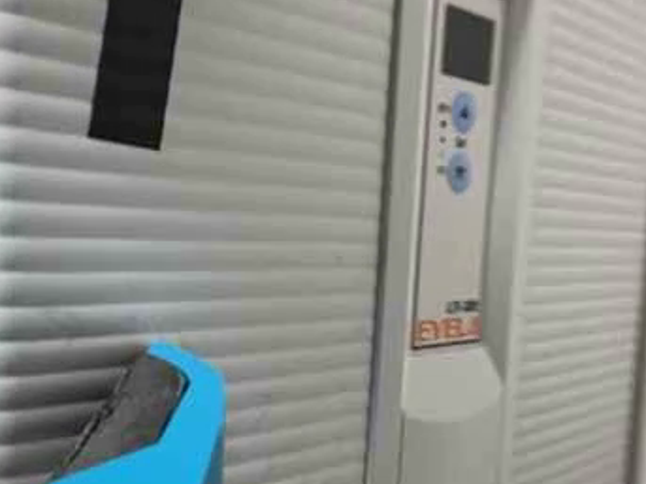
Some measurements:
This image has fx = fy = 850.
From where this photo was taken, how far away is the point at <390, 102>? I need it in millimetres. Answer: about 239 mm
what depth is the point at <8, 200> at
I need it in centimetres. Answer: about 16.8 cm
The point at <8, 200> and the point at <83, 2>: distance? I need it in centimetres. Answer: about 4.3 cm
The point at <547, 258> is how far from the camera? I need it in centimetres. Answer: about 29.9 cm
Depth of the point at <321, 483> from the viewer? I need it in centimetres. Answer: about 23.6 cm
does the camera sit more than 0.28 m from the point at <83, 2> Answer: no
